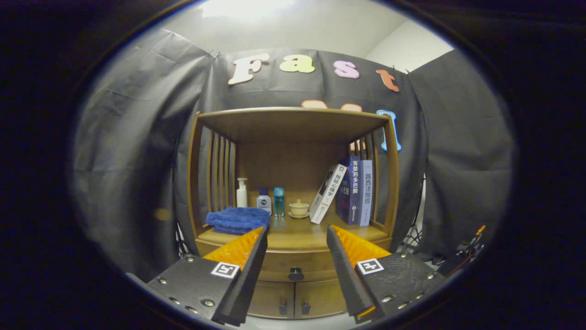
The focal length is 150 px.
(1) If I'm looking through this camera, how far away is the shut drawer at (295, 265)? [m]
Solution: 0.302 metres
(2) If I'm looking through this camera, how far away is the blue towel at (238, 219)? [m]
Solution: 0.378 metres
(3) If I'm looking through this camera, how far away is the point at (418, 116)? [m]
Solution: 0.802 metres
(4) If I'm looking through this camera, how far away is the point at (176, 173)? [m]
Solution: 0.620 metres
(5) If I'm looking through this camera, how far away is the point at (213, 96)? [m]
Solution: 0.718 metres
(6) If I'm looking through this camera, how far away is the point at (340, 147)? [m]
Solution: 0.704 metres
